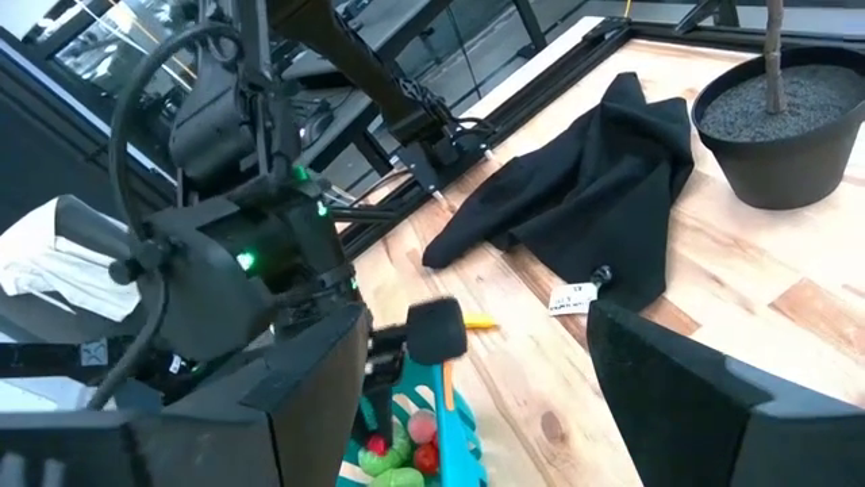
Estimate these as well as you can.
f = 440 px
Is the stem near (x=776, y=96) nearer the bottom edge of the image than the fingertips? no
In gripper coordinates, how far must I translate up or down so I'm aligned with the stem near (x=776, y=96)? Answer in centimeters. 4.4 centimeters up
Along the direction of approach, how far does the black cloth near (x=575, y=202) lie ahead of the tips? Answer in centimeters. 38.4 centimeters
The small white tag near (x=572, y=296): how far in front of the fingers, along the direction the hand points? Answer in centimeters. 31.1 centimeters
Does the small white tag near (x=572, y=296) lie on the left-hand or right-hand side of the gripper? right
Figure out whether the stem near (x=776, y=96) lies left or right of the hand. right
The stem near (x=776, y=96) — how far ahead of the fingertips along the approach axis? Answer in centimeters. 28.1 centimeters
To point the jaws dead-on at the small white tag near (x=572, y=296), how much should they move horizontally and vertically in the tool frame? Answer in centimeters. 12.6 centimeters to the right and 15.5 centimeters down
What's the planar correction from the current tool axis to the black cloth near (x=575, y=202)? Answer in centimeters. 14.1 centimeters to the right and 7.4 centimeters down
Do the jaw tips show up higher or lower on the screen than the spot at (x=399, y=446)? higher
